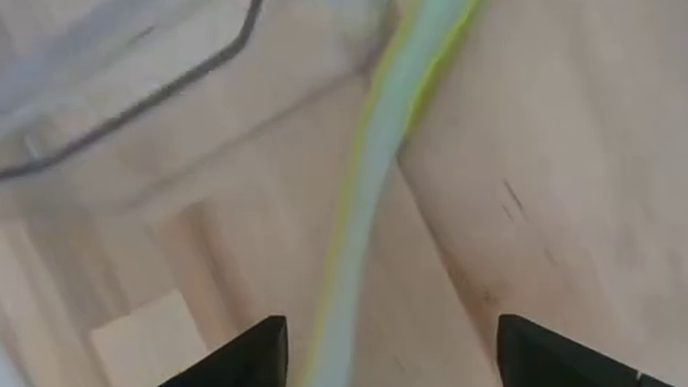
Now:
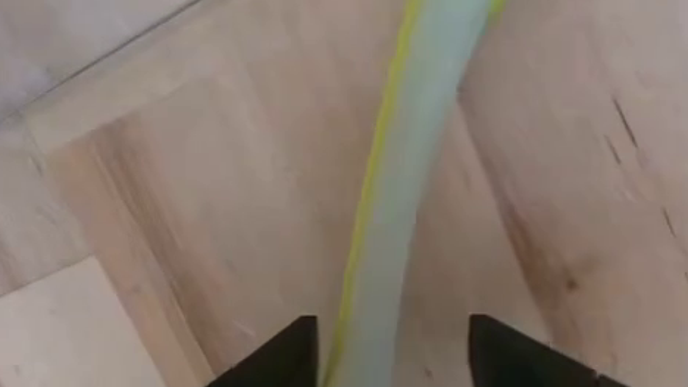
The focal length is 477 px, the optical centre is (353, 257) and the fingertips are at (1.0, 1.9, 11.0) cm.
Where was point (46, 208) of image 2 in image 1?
[150, 258]
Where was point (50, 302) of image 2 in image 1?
[149, 323]
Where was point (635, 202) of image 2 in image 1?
[527, 244]
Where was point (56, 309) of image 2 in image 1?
[151, 327]
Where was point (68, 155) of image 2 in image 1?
[167, 224]
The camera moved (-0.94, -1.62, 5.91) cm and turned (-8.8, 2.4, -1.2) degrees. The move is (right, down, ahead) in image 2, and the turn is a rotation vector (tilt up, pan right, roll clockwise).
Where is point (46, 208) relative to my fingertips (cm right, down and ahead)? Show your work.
In image 1: (150, 258)
Lens distortion: small
With the camera's turn undone = (150, 258) rotated by (8.8, -2.4, 1.2) degrees = (124, 179)
Shift in x = 124 - 46 = 78 px
Pixels from centre = 124 - 353 = -229 px
Depth = (focal length * move right - pixels from centre * move ahead) / shift = (477 * (-0.94) - (-229) * 5.91) / 78 = (-448.38 - (-1353.39)) / 78 = 905.01 / 78 = 11.6 cm
Right of the camera = (x - centre x) * depth / focal length = (46 - 353) * 11.6 / 477 = -7.5 cm
Down from the camera = (y - centre y) * depth / focal length = (208 - 257) * 11.6 / 477 = -1.2 cm
From the fingertips = (right, down, depth) - fingertips = (-7.5, -1.2, 11.6) - (1.0, 1.9, 11.0) = (-8.5, -3.1, 0.6) cm
If I closed now, would that point be between the fingertips? no
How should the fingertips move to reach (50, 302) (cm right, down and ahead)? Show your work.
In image 1: (149, 323)
Lens distortion: small
With the camera's turn undone = (149, 323) rotated by (8.8, -2.4, 1.2) degrees = (126, 245)
Shift in x = 126 - 50 = 76 px
Pixels from centre = 126 - 353 = -227 px
Depth = (focal length * move right - pixels from centre * move ahead) / shift = (477 * (-0.94) - (-227) * 5.91) / 76 = (-448.38 - (-1341.57)) / 76 = 893.19 / 76 = 11.8 cm
Right of the camera = (x - centre x) * depth / focal length = (50 - 353) * 11.8 / 477 = -7.5 cm
Down from the camera = (y - centre y) * depth / focal length = (302 - 257) * 11.8 / 477 = 1.1 cm
From the fingertips = (right, down, depth) - fingertips = (-7.5, 1.1, 11.8) - (1.0, 1.9, 11.0) = (-8.5, -0.8, 0.8) cm
If I closed now, would that point be between the fingertips? no
